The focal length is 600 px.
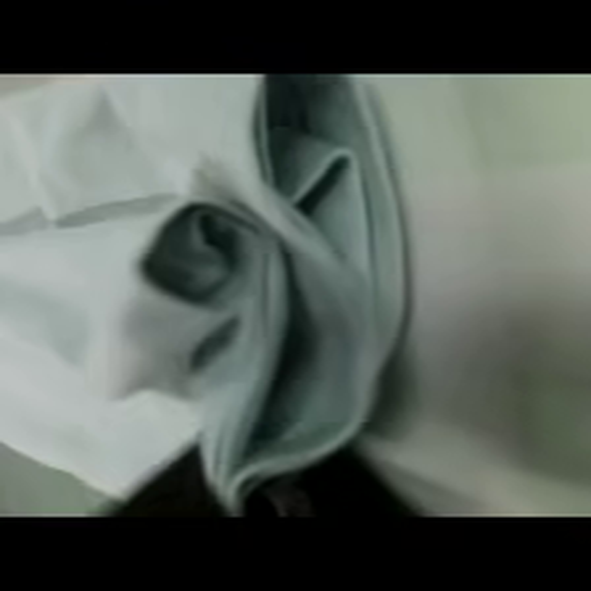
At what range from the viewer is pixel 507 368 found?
0.125 meters

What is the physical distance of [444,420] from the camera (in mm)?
145

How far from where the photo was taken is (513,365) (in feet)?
0.407

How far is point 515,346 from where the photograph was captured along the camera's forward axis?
121 millimetres

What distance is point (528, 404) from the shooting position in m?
0.128

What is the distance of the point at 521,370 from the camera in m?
0.124

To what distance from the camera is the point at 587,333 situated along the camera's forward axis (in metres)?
0.113
